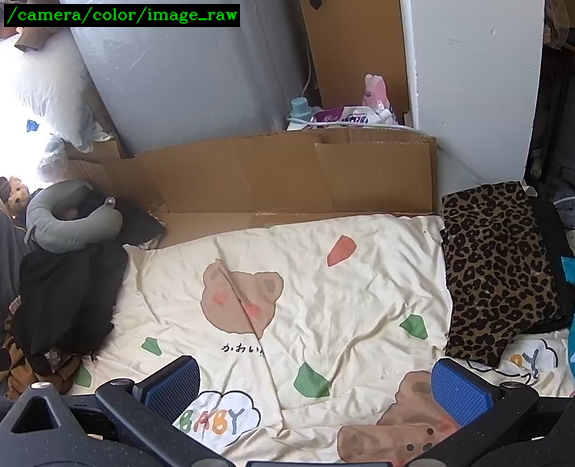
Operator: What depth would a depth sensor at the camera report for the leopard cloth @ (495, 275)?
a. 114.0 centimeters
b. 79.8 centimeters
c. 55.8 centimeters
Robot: c.
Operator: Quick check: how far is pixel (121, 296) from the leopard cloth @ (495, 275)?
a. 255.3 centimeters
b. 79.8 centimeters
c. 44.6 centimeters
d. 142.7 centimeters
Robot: b.
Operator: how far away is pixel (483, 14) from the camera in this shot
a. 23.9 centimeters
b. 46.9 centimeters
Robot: b.
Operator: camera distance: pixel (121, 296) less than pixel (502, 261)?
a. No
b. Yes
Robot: a.
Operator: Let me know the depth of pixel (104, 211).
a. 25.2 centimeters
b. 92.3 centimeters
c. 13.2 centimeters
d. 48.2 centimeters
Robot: b.
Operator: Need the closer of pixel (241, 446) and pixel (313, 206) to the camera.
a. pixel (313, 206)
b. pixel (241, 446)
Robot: b.
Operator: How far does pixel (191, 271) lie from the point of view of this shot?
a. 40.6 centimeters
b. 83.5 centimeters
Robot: b.
